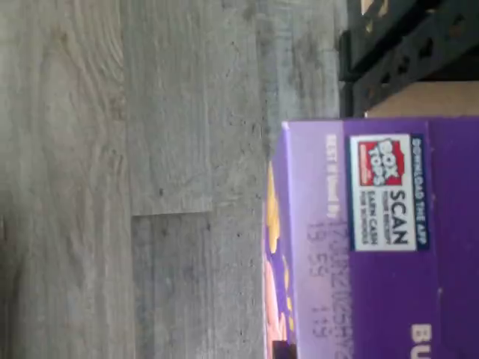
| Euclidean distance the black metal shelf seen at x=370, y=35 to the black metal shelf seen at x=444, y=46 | 14 cm |
